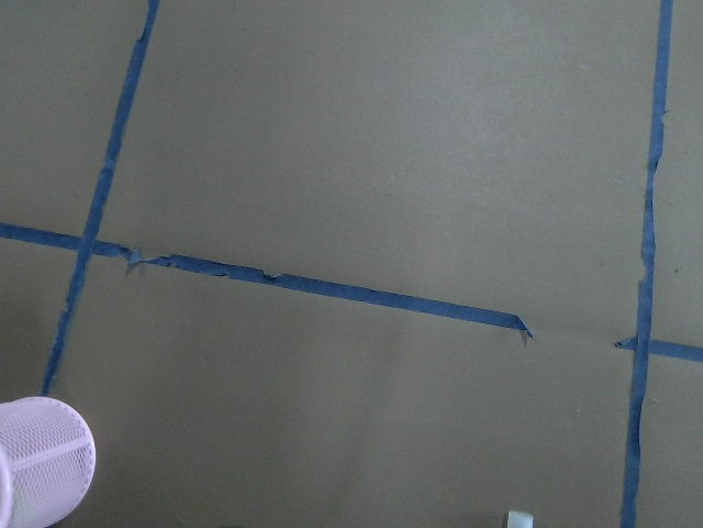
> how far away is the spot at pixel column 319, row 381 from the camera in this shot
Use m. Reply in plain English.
The distance between the lens and the spot at pixel column 319, row 381 is 0.347 m.
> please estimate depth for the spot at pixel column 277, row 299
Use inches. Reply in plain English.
Along the camera's viewing axis, the spot at pixel column 277, row 299 is 14.0 in out.
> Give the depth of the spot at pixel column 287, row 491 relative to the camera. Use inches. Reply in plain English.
From where the picture was taken, the spot at pixel column 287, row 491 is about 13.1 in away.
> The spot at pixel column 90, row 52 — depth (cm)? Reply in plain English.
Seen from the camera, the spot at pixel column 90, row 52 lies at a depth of 38.6 cm.
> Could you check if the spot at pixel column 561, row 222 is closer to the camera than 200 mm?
no
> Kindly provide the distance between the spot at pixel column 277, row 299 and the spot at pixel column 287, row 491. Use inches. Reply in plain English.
Between the spot at pixel column 277, row 299 and the spot at pixel column 287, row 491, the distance is 5.0 in.
